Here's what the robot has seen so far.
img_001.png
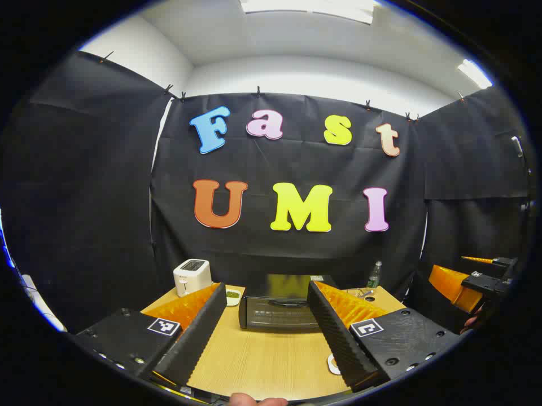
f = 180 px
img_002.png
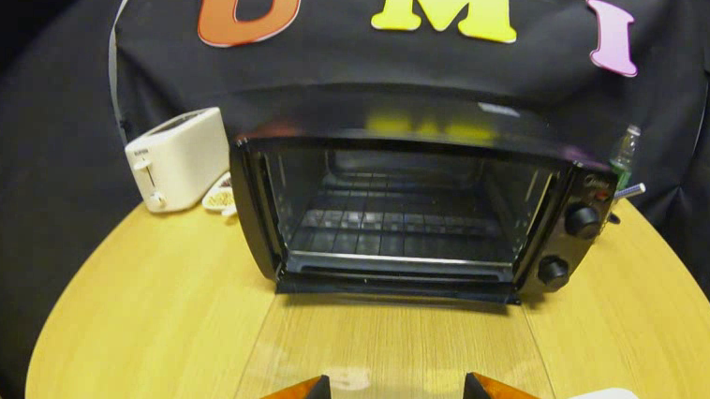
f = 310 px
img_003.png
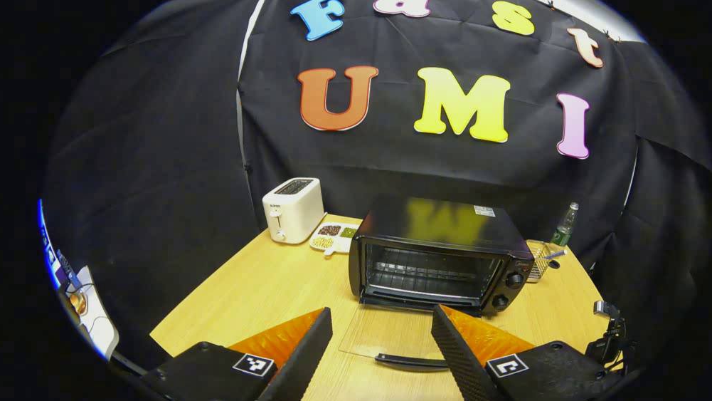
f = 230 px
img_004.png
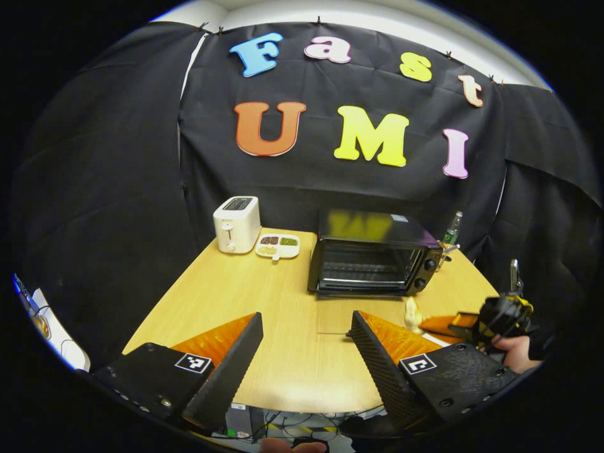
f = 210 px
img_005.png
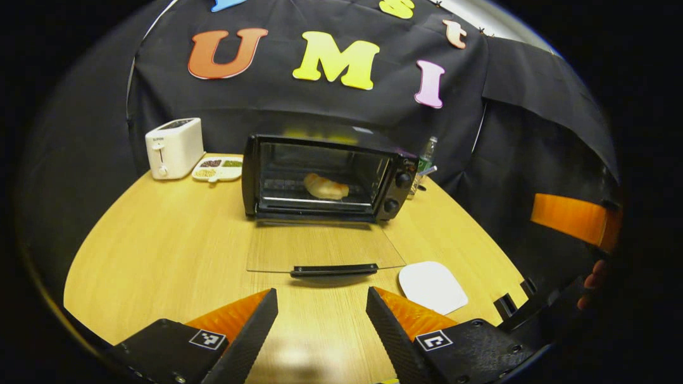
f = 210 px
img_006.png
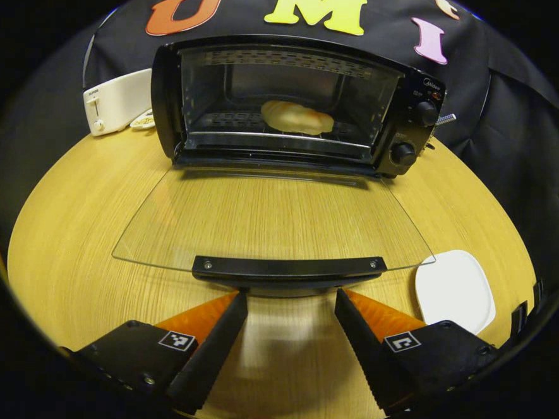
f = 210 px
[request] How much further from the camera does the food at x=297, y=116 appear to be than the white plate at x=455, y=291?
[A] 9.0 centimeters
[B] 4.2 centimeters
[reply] [A]
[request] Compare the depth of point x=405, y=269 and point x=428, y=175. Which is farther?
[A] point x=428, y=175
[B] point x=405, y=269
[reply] [A]
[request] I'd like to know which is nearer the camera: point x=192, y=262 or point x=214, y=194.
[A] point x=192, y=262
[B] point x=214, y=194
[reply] [A]
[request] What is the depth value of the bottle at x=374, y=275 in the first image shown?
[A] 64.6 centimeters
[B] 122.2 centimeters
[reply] [A]
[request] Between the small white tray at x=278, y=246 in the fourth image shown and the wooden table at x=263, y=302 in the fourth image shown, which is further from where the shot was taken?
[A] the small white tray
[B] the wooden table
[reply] [A]
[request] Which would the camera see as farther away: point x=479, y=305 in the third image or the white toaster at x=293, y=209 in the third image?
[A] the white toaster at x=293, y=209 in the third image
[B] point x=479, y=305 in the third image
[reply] [A]
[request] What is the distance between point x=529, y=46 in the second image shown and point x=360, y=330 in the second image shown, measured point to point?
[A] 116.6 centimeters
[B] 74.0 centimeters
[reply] [B]
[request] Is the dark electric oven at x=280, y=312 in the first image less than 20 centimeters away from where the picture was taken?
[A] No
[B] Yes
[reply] [A]
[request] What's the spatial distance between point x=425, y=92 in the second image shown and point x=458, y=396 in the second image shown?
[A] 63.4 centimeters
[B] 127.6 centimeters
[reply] [A]
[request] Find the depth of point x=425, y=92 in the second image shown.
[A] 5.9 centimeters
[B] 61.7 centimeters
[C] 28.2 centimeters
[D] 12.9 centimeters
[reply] [B]
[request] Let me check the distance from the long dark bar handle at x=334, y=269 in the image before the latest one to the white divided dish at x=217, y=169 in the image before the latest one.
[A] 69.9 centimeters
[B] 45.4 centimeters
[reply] [B]
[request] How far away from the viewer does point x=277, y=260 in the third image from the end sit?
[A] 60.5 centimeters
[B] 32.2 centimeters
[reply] [A]
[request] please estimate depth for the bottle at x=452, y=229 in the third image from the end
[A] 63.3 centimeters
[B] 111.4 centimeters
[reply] [A]
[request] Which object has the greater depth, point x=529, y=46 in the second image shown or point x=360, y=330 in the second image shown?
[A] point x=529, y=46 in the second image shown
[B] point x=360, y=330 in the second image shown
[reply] [A]
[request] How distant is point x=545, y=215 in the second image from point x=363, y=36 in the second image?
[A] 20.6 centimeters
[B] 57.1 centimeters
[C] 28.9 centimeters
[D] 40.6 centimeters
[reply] [B]
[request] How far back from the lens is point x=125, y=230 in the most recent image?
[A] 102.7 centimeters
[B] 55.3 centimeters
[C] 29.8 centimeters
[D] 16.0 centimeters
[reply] [D]
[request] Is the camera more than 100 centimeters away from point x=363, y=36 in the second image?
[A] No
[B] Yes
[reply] [A]
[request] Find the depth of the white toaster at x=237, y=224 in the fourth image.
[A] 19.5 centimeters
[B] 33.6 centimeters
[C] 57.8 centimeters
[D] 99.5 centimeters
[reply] [C]
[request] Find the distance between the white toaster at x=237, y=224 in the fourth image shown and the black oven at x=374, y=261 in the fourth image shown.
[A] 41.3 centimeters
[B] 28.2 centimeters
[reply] [A]
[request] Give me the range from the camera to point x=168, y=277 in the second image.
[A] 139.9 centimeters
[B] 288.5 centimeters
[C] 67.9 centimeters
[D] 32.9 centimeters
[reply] [D]
